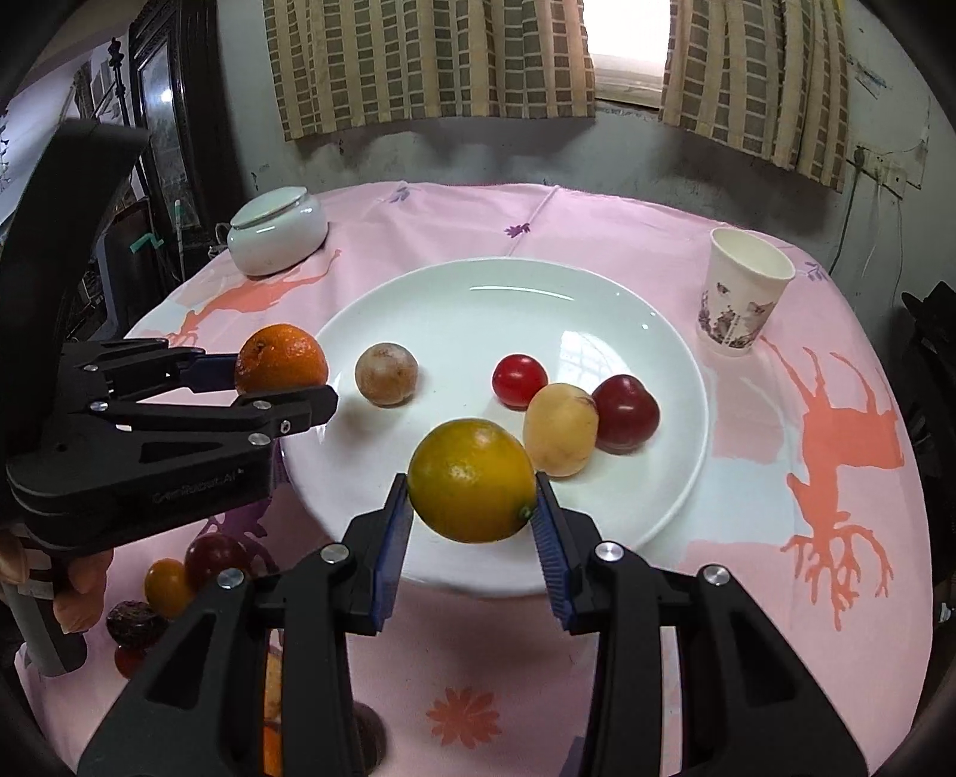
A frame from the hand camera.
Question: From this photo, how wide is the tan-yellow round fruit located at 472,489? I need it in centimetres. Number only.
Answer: 4

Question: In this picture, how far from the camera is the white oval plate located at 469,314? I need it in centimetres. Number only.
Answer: 29

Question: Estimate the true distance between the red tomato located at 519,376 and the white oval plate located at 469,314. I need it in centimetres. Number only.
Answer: 10

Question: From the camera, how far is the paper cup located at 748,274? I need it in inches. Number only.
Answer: 7

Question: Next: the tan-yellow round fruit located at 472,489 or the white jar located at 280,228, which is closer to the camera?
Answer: tan-yellow round fruit

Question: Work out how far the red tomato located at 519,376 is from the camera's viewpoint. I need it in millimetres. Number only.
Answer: 208

